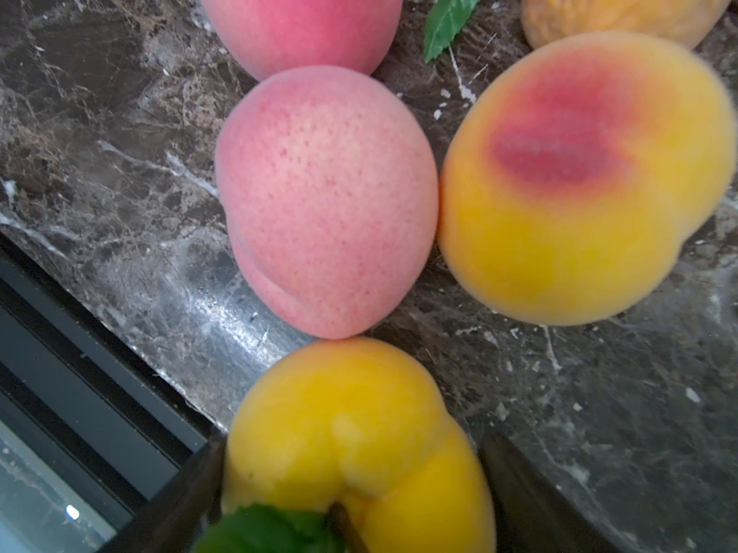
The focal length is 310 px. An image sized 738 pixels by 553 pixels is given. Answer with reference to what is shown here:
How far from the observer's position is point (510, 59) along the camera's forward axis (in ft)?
0.507

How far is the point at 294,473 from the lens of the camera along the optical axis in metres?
0.068

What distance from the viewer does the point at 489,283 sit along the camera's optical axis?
9.5 cm

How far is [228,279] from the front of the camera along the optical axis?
0.495 feet

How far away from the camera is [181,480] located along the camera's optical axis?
2.87 inches

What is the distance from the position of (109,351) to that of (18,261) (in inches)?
2.67

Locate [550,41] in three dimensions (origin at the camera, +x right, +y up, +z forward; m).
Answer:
(0.074, 0.089, 0.128)

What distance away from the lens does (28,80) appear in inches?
6.27

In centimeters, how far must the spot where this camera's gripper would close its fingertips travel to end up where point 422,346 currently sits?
6.1

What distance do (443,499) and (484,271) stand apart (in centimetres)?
5.6

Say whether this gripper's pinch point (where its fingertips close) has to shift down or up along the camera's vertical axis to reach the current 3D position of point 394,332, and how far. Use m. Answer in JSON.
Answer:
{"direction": "up", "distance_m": 0.025}

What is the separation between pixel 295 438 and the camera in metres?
0.072

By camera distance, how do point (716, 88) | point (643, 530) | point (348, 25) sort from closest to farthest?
point (716, 88) → point (348, 25) → point (643, 530)

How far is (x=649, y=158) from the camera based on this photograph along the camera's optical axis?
2.85 inches

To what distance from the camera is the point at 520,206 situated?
80mm

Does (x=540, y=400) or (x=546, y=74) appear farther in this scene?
(x=540, y=400)

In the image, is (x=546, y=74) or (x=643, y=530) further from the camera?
(x=643, y=530)

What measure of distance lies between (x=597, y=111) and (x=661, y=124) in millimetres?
13

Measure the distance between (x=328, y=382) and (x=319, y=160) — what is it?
0.052 metres

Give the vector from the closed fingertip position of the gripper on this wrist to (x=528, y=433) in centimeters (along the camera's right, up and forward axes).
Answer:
(7.5, -1.6, 4.8)

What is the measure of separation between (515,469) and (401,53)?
169 mm

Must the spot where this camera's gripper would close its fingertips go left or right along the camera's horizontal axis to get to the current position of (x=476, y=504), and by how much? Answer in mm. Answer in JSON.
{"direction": "right", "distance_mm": 28}

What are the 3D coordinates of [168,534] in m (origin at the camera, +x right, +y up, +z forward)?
(-0.041, -0.049, 0.062)

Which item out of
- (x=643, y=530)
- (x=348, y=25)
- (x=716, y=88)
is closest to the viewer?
(x=716, y=88)

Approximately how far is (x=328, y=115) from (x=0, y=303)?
200mm

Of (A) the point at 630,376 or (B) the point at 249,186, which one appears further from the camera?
(A) the point at 630,376

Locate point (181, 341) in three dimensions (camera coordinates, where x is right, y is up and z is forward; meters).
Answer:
(-0.093, -0.030, 0.150)
